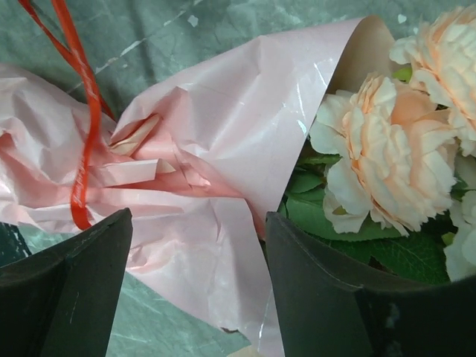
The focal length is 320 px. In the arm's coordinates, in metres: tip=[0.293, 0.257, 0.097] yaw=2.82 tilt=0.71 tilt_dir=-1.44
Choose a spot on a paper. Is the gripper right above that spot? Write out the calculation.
Paper: at (206, 137)
Where the gripper would land: (221, 195)
Offset right in the picture ≈ -0.009 m
Offset up in the picture ≈ 0.032 m
Picture right, in the arm's axes = (cos(yaw), sin(yaw)) = (cos(2.82), sin(2.82)) = (-0.949, 0.316)
Picture up, in the arm's axes = (-sin(yaw), cos(yaw)) = (-0.316, -0.949)
Move = offset right × picture right + offset up × picture up = -0.009 × (-0.949, 0.316) + 0.032 × (-0.316, -0.949) = (-0.002, -0.033) m
Goal = tip + move = (0.293, 0.257) + (-0.002, -0.033) = (0.291, 0.224) m
Distance to move = √((-0.002)² + (-0.033)²) = 0.033 m
Lined up (within 0.02 m)? 0.033 ≥ 0.02, so no
